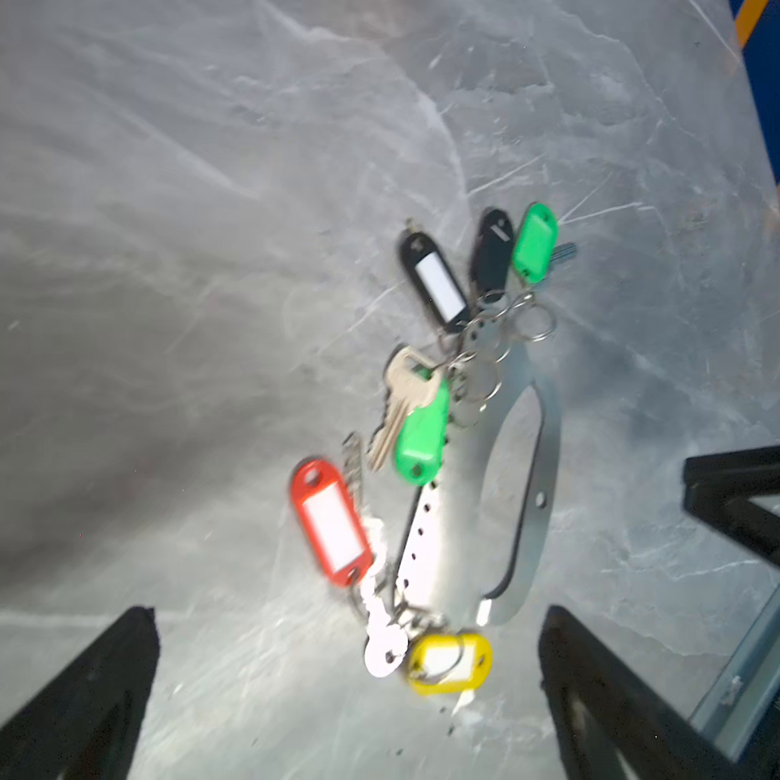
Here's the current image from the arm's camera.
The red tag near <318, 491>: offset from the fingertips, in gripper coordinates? Left 1.0cm, down 2.5cm and forward 7.5cm.
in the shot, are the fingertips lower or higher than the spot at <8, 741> Higher.
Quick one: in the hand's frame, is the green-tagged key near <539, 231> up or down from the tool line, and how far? Up 4.9cm.
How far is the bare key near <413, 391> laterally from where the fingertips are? Right 3.2cm.
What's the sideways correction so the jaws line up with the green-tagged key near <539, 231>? Right 10.9cm.
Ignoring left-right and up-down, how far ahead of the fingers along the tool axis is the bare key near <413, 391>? Approx. 11.3cm.
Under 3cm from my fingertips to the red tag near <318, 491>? Nope.
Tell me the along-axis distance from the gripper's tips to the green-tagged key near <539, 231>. Approx. 18.8cm.
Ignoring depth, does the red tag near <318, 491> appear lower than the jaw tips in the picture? Nope.
